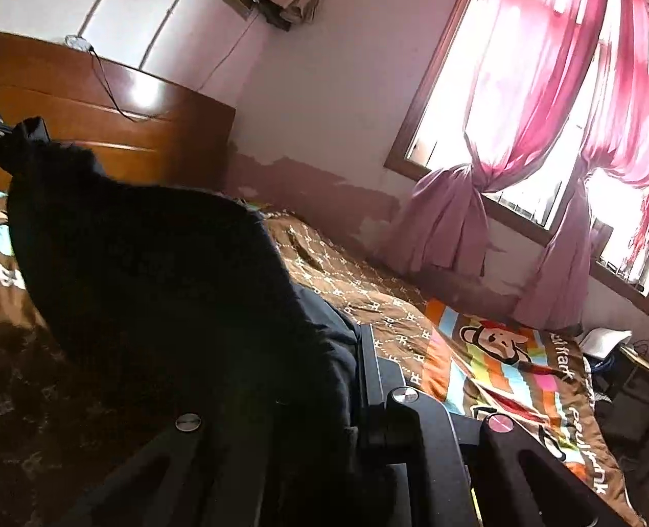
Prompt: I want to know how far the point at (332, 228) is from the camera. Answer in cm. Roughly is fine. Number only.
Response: 157

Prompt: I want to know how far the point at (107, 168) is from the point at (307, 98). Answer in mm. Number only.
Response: 1054

